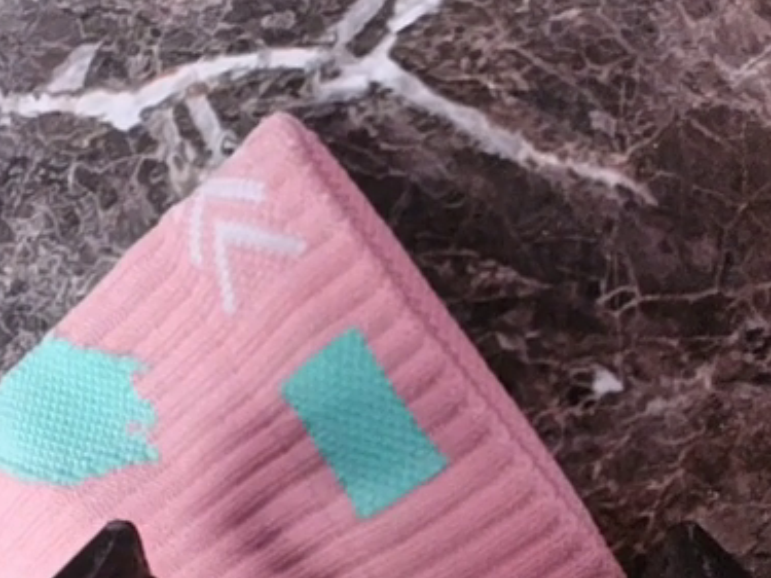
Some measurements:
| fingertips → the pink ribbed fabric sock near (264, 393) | 3.2 centimetres |
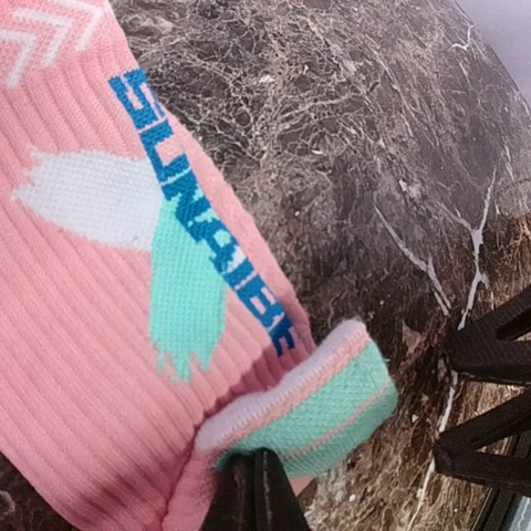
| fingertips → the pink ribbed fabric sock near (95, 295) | 5.9 centimetres |
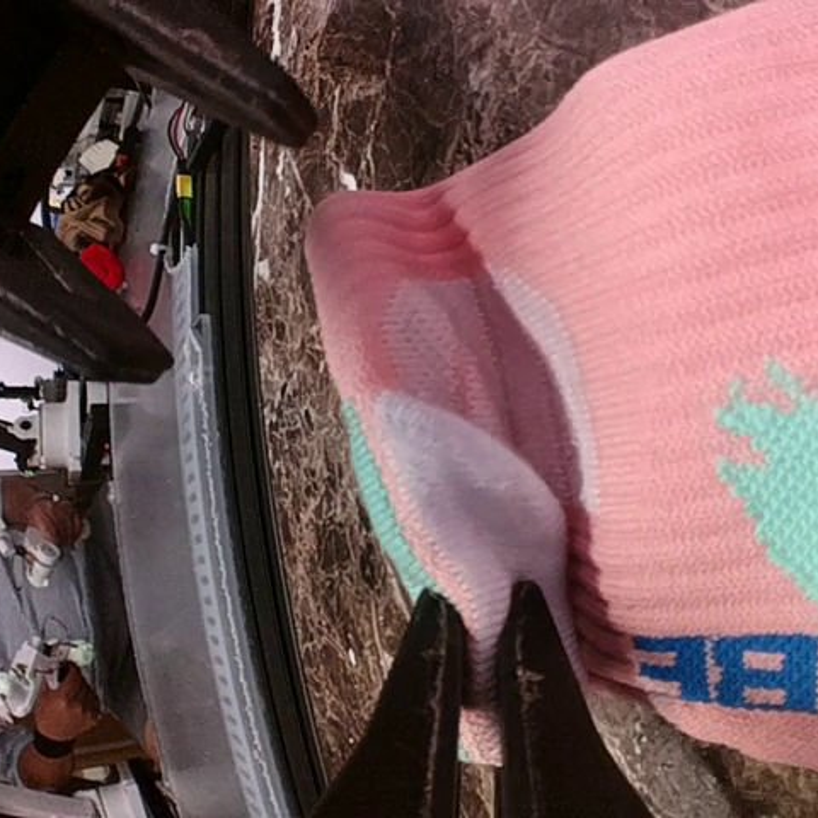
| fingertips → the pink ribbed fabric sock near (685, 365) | 4.5 centimetres |
